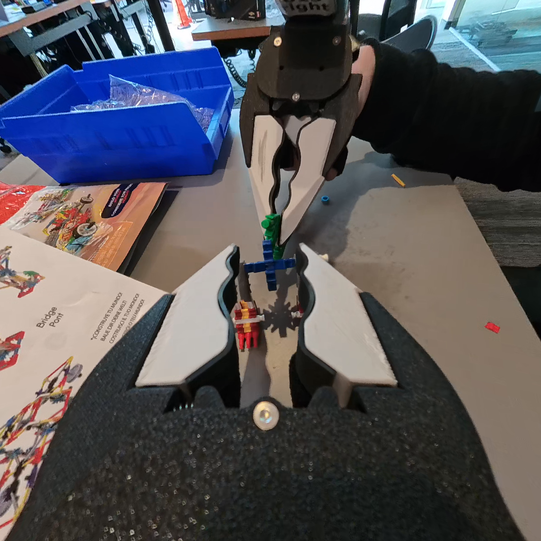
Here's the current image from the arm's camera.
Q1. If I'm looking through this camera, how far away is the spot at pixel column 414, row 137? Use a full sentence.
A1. By my estimate, the spot at pixel column 414, row 137 is 0.261 m from the camera.

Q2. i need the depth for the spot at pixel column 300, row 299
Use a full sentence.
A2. From the lens, the spot at pixel column 300, row 299 is about 0.116 m away.

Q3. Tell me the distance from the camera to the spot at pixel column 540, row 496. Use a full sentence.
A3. The photo places the spot at pixel column 540, row 496 at a depth of 0.139 m.

